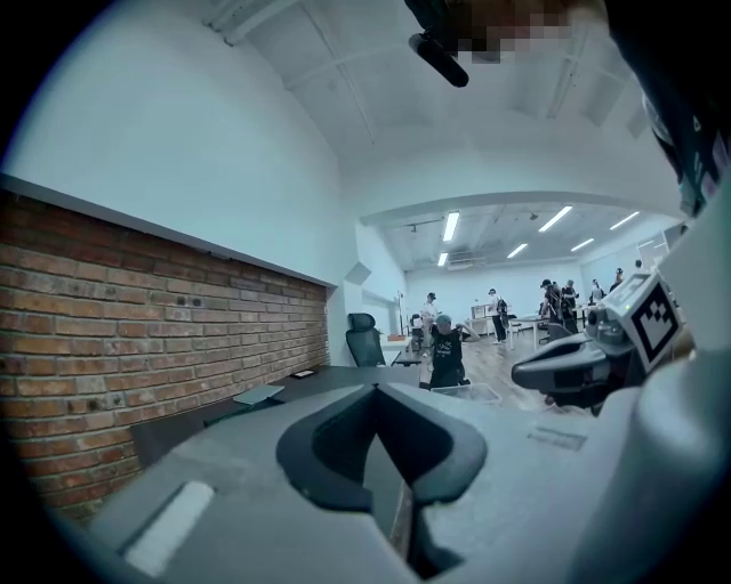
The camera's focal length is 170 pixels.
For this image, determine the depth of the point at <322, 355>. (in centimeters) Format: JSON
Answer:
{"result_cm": 137.1}
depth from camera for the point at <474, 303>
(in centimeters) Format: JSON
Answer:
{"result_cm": 421.2}
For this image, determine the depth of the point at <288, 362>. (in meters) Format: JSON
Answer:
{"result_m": 1.005}
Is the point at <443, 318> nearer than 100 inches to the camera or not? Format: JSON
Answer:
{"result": true}
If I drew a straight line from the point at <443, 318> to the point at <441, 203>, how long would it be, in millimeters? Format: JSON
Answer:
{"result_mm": 1294}
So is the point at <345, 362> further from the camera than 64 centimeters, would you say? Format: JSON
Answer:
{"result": true}
